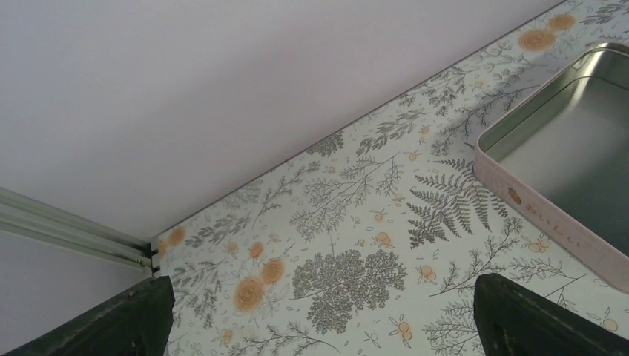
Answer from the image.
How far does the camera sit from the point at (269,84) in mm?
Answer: 379 mm
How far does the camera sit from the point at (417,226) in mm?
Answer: 360 mm
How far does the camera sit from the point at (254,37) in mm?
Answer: 326 mm
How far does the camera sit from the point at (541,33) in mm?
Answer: 420 mm
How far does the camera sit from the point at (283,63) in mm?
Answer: 363 mm
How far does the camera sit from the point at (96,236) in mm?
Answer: 435 mm
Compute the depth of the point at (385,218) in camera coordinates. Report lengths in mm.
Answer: 377 mm
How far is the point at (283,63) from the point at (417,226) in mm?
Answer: 238 mm
